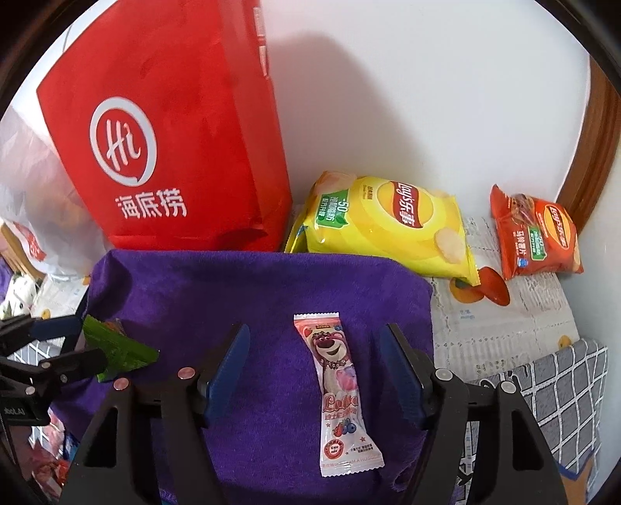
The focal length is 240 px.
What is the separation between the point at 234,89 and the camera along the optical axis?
99 mm

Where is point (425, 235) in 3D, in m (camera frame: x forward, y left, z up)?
(0.201, -0.100, 0.026)

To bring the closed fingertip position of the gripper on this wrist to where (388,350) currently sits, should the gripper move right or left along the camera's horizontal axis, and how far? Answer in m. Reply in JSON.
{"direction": "right", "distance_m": 0.031}

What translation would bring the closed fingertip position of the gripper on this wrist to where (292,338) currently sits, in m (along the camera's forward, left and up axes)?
(0.047, 0.018, -0.020)

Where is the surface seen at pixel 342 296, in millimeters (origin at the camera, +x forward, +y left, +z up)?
(188, -21, -25)

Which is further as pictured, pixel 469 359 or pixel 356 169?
pixel 356 169

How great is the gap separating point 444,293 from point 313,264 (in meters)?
0.13

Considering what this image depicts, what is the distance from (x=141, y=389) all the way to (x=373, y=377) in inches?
5.50

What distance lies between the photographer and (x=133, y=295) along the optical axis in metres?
0.21

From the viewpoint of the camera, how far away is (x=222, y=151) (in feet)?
0.43

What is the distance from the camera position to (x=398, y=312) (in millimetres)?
163

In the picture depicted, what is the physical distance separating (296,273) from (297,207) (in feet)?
0.39

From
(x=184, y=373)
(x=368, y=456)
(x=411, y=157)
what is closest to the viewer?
(x=184, y=373)

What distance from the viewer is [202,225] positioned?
0.595 feet

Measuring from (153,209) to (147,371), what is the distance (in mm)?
143

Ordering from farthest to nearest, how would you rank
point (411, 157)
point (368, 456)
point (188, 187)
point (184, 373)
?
1. point (411, 157)
2. point (188, 187)
3. point (368, 456)
4. point (184, 373)

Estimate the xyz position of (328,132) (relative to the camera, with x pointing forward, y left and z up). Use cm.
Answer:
(23.3, -1.5, 14.3)

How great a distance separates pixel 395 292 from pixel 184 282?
19.4cm

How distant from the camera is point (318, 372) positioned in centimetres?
15.9

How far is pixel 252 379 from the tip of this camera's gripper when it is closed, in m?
0.07

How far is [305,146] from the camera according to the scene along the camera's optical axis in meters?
0.24

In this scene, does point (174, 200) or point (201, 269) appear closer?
point (174, 200)

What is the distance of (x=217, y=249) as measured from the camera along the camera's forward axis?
0.20 meters

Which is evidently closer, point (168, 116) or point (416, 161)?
point (168, 116)

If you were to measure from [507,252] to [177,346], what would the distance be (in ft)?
1.16

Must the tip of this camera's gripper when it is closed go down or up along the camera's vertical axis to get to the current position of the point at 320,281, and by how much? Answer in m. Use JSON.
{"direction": "up", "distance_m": 0.023}

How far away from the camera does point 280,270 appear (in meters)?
0.19
